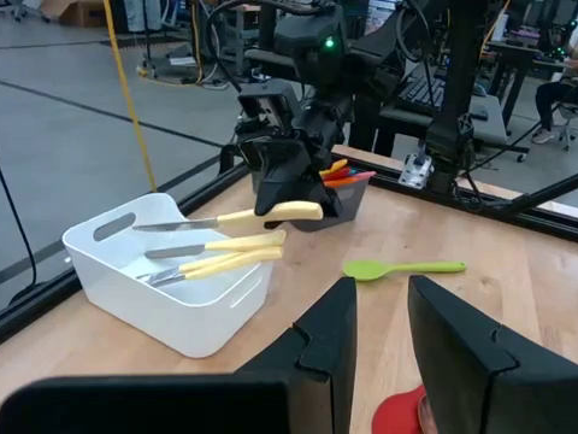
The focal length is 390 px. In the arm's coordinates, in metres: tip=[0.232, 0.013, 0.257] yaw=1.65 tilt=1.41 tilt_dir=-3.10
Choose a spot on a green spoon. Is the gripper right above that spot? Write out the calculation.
Green spoon: at (367, 270)
Going straight down, the gripper lands: below the image
Error right in the image ≈ 0.071 m
Error up in the image ≈ 0.355 m
Image right, in the arm's axes = (cos(yaw), sin(yaw)) = (cos(1.65), sin(1.65)) = (-0.079, 0.997)
Image up, in the arm's axes = (-sin(yaw), cos(yaw)) = (-0.997, -0.079)
Move = error right * image right + error up * image up = 0.071 * (-0.079, 0.997) + 0.355 * (-0.997, -0.079) = (-0.360, 0.043) m
New position = tip + move = (0.232, 0.013) + (-0.360, 0.043) = (-0.128, 0.056) m
Length of the move = sqrt((-0.360)^2 + 0.043^2) = 0.363 m
Lined up (within 0.02 m)? 0.363 >= 0.02, so no
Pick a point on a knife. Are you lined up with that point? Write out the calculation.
Knife: at (298, 210)
Going straight down, the gripper lands: below the image
Error right in the image ≈ -0.033 m
Error up in the image ≈ 0.256 m
Image right, in the arm's axes = (cos(yaw), sin(yaw)) = (cos(1.65), sin(1.65)) = (-0.079, 0.997)
Image up, in the arm's axes = (-sin(yaw), cos(yaw)) = (-0.997, -0.079)
Move = error right * image right + error up * image up = -0.033 * (-0.079, 0.997) + 0.256 * (-0.997, -0.079) = (-0.253, -0.053) m
New position = tip + move = (0.232, 0.013) + (-0.253, -0.053) = (-0.021, -0.040) m
Length of the move = sqrt((-0.253)^2 + (-0.053)^2) = 0.258 m
Lined up (within 0.02 m)? 0.258 >= 0.02, so no
